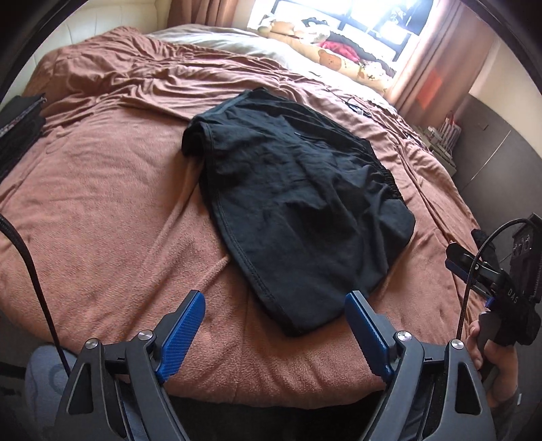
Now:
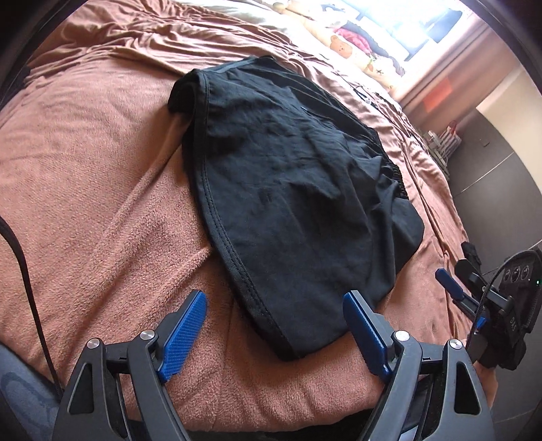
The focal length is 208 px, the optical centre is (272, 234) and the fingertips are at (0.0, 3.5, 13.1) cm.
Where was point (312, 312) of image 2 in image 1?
[310, 297]
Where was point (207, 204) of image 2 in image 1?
[223, 226]
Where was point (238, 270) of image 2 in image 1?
[249, 269]
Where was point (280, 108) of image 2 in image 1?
[275, 140]
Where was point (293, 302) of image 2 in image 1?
[293, 290]
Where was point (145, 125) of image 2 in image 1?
[167, 169]
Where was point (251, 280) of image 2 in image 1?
[258, 275]
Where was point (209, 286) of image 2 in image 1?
[230, 283]
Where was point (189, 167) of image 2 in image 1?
[207, 200]
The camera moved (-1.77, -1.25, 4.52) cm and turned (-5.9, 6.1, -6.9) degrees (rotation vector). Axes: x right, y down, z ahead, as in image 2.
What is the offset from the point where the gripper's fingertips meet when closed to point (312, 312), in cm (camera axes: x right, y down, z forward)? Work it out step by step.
Same point in image 1: (310, 297)
Lens distortion: small
Corrected for the turn = (310, 297) rotated by (5.9, -6.1, 6.9) degrees = (281, 276)
Parallax in y = 276 - 312 = -36 px
Pixels from centre = 276 - 234 = 42 px
Depth = (focal length * move down - pixels from centre * move ahead) / parallax = (208 * (-1.25) - 42 * 4.52) / (-36) = (-260 - 189.84) / (-36) = -449.84 / (-36) = 12.5 cm
Right of the camera ≈ 2.6 cm
Down from the camera ≈ 5.0 cm
From the fingertips = (right, down, depth) - fingertips = (2.6, 5.0, 12.5) - (0.0, 3.5, 13.1) = (2.6, 1.5, -0.6) cm
Between the fingers? maybe
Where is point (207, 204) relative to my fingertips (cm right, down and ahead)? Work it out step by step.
Same point in image 1: (223, 226)
Lens distortion: small
Corrected for the turn = (223, 226) rotated by (5.9, -6.1, 6.9) degrees = (201, 196)
Parallax in y = 196 - 204 = -8 px, too small to triangulate
Depth ≈ 12.8 cm
Right of the camera ≈ -4.2 cm
Down from the camera ≈ -2.0 cm
From the fingertips = (right, down, depth) - fingertips = (-4.2, -2.0, 12.8) - (0.0, 3.5, 13.1) = (-4.2, -5.5, -0.3) cm
Between the fingers? no
